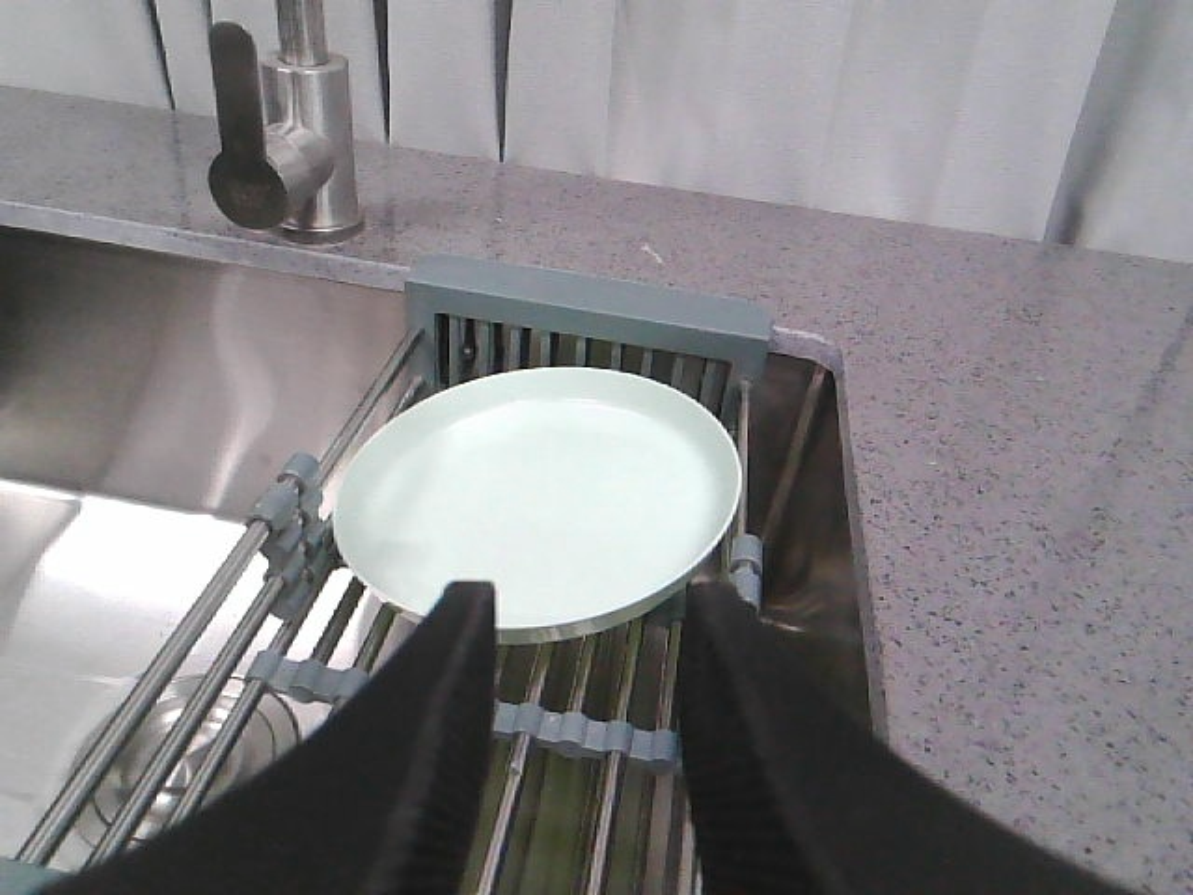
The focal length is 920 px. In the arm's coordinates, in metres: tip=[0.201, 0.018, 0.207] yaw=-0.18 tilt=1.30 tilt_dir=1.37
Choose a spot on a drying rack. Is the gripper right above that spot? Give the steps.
Drying rack: at (588, 327)
Spot straight below the gripper: below the picture
Offset right in the picture ≈ 0.012 m
Offset up in the picture ≈ 0.338 m
Picture right, in the arm's axes = (cos(yaw), sin(yaw)) = (cos(-0.18), sin(-0.18)) = (0.984, -0.179)
Picture up, in the arm's axes = (-sin(yaw), cos(yaw)) = (0.179, 0.984)
Move = offset right × picture right + offset up × picture up = 0.012 × (0.984, -0.179) + 0.338 × (0.179, 0.984) = (0.072, 0.330) m
Target = tip + move = (0.201, 0.018) + (0.072, 0.330) = (0.273, 0.348) m
Length of the move = √(0.072² + 0.330²) = 0.338 m
Lined up (within 0.02 m)? 0.338 ≥ 0.02, so no
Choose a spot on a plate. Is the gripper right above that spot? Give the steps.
Plate: at (541, 487)
Spot straight below the gripper: below the picture
Offset right in the picture ≈ -0.007 m
Offset up in the picture ≈ 0.254 m
Picture right, in the arm's axes = (cos(yaw), sin(yaw)) = (cos(-0.18), sin(-0.18)) = (0.984, -0.179)
Picture up, in the arm's axes = (-sin(yaw), cos(yaw)) = (0.179, 0.984)
Move = offset right × picture right + offset up × picture up = -0.007 × (0.984, -0.179) + 0.254 × (0.179, 0.984) = (0.039, 0.251) m
Target = tip + move = (0.201, 0.018) + (0.039, 0.251) = (0.240, 0.269) m
Length of the move = √(0.039² + 0.251²) = 0.254 m
Lined up (within 0.02 m)? 0.254 ≥ 0.02, so no
